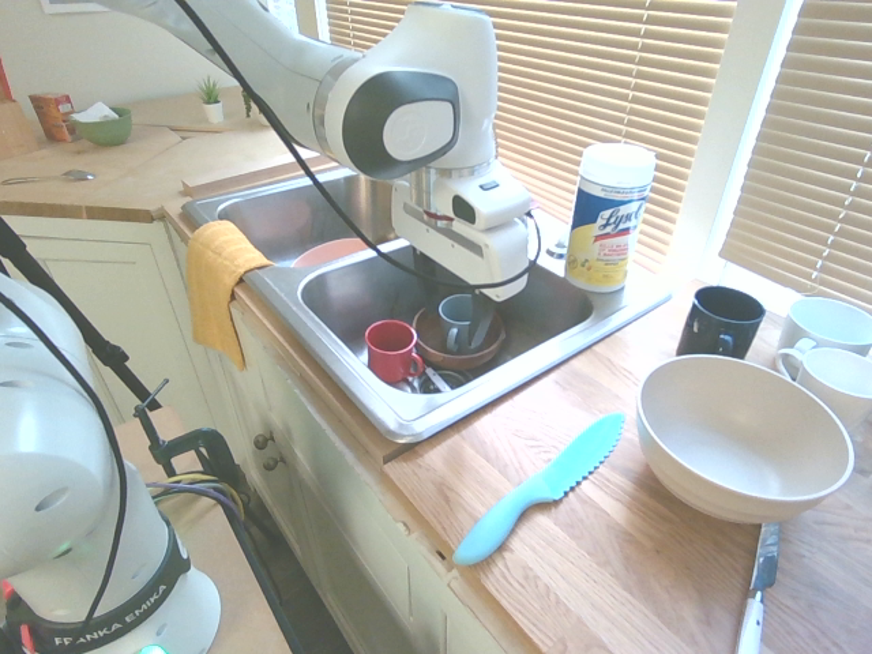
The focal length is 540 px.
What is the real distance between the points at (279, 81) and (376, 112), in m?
0.12
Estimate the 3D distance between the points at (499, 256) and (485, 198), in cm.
5.5
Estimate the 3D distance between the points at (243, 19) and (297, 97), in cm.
6.6
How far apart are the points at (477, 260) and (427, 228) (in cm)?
8.6
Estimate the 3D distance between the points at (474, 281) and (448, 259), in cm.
4.3
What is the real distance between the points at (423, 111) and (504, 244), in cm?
14.5
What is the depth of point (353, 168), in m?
0.45
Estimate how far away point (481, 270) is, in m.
0.54
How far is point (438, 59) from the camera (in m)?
0.43
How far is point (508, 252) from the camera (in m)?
0.51
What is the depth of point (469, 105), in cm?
46.6
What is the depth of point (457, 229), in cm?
55.3
